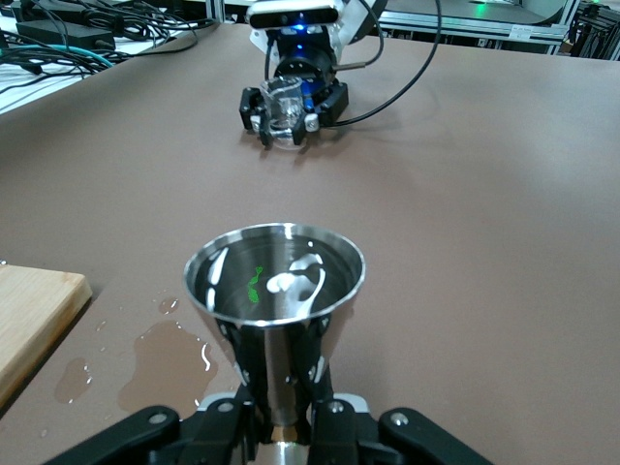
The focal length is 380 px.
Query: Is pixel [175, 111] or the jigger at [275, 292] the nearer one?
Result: the jigger at [275, 292]
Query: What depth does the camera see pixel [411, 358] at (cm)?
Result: 22.9 cm
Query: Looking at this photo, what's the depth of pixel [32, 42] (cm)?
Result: 67.0 cm
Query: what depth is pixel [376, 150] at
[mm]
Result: 461 mm
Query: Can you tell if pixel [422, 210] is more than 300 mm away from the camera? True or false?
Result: true
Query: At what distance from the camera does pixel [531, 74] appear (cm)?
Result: 82.0 cm
